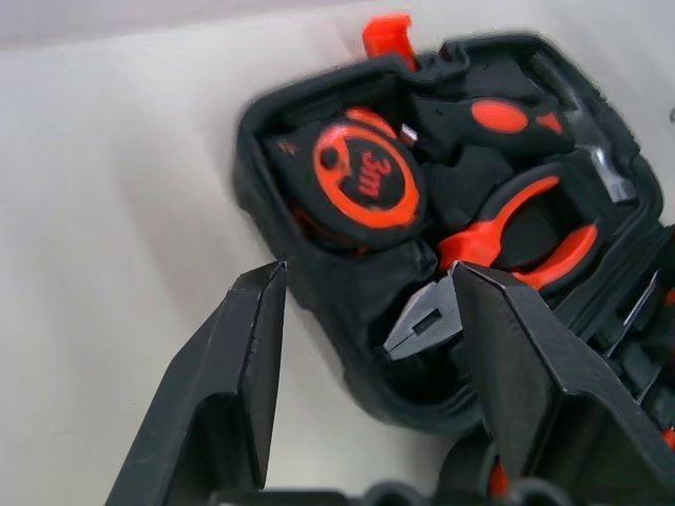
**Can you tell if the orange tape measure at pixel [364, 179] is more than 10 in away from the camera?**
no

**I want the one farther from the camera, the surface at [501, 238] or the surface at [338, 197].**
the surface at [501, 238]

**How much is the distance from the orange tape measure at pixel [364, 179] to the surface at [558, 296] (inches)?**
4.3 in

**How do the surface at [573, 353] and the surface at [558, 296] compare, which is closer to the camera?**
the surface at [573, 353]

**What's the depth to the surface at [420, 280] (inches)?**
6.5 in

